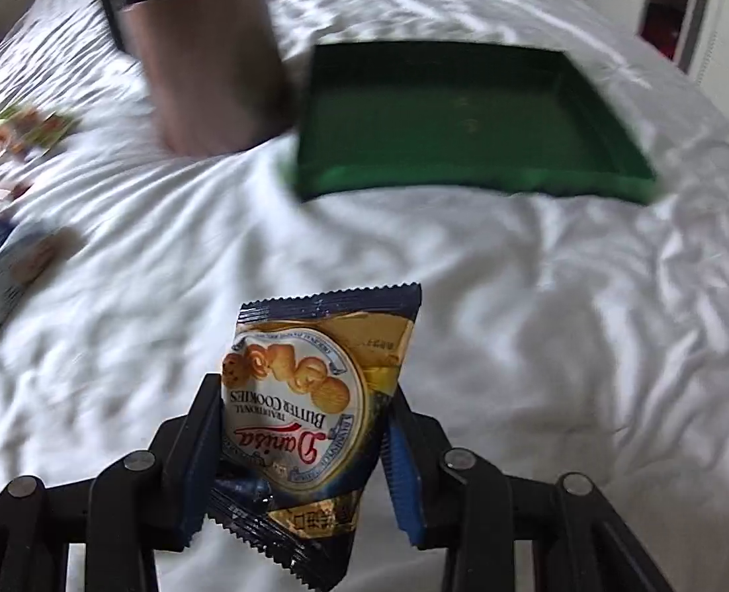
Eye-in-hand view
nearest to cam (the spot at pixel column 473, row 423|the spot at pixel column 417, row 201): the spot at pixel column 473, row 423
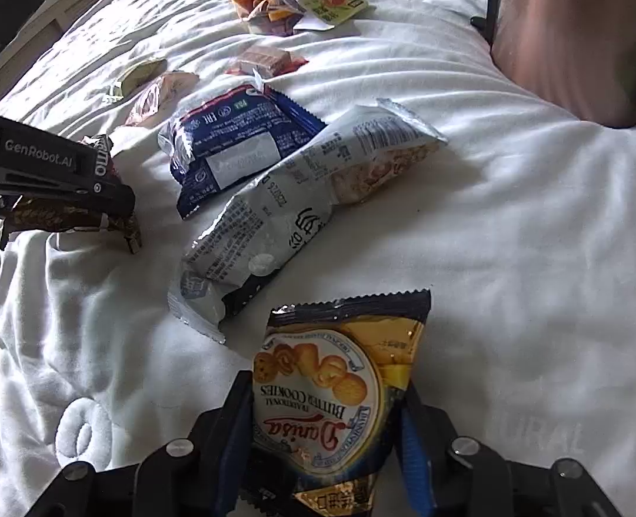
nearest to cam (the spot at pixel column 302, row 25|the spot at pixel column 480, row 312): the spot at pixel column 480, row 312
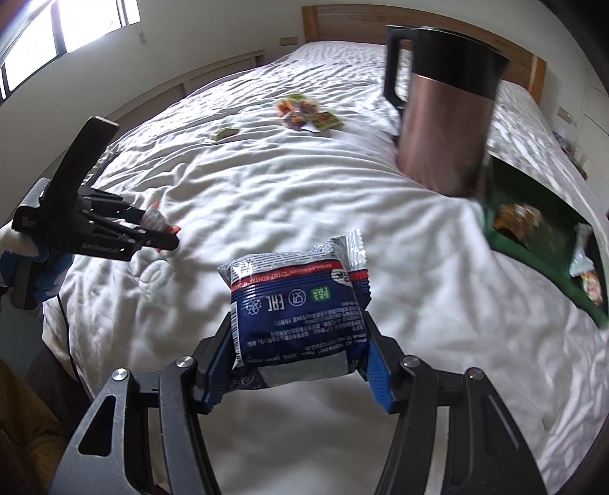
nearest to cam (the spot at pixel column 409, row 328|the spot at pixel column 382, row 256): the spot at pixel column 409, row 328
